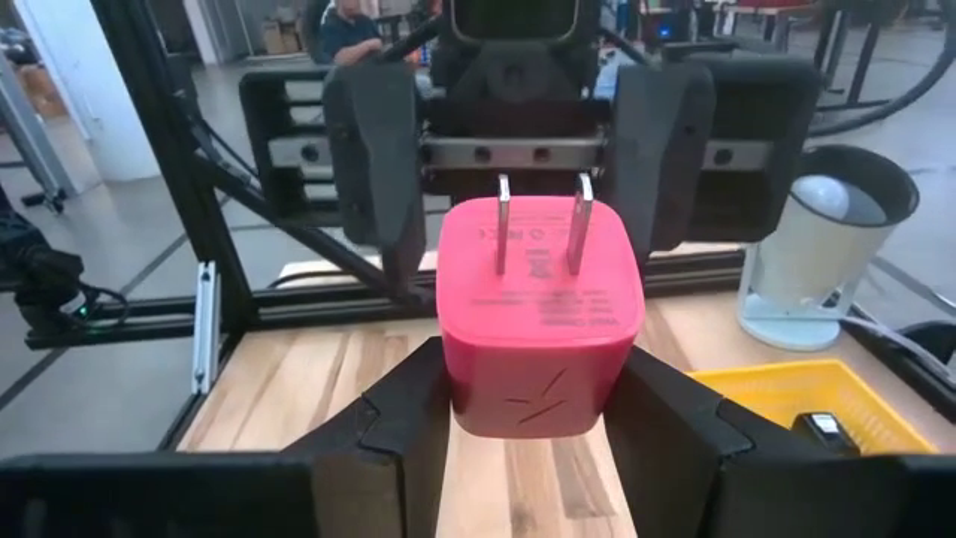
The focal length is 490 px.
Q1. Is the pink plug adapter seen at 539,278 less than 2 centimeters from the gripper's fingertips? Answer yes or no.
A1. no

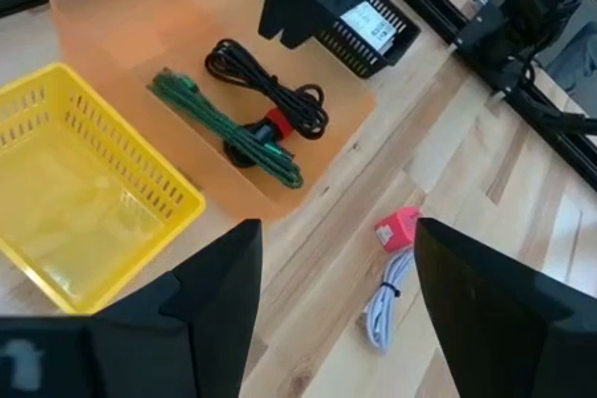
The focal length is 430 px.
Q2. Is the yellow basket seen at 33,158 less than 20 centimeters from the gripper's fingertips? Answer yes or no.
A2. no

